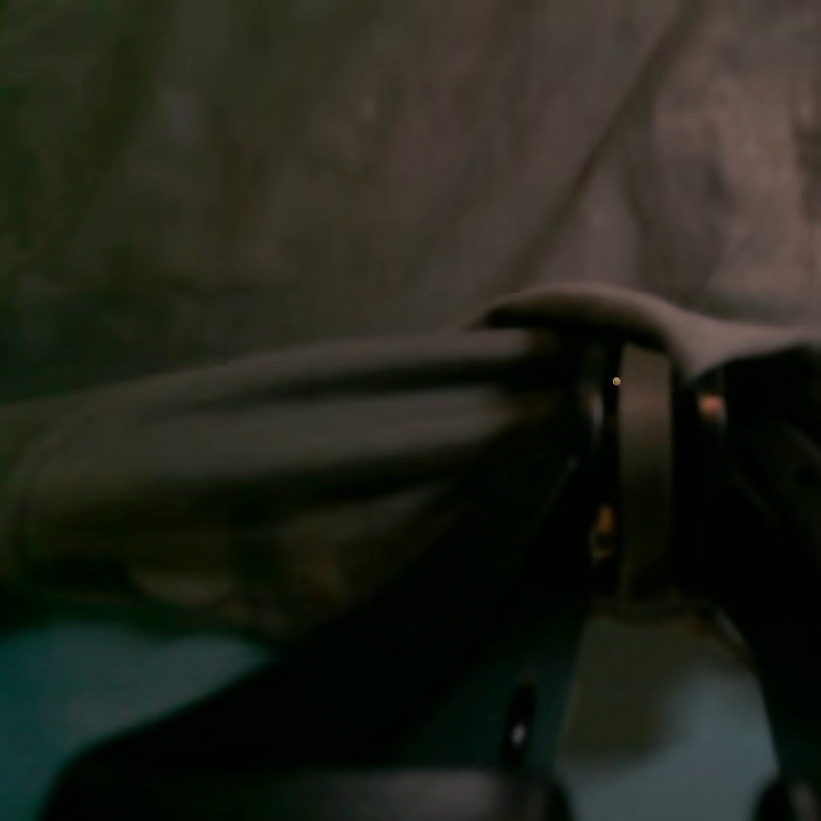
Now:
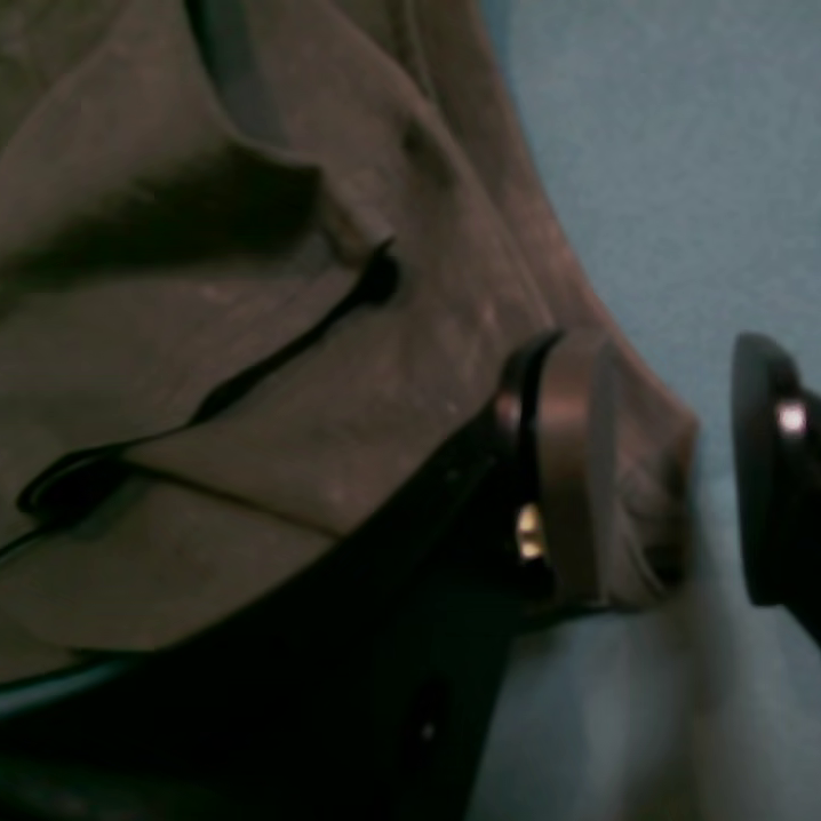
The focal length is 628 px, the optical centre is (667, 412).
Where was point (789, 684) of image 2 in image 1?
out of view
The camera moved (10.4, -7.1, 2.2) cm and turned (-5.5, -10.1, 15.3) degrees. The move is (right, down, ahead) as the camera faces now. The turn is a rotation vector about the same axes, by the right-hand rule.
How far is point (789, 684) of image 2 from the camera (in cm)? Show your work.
In image 1: out of view, so can't triangulate
Estimated depth ≈ 14.2 cm
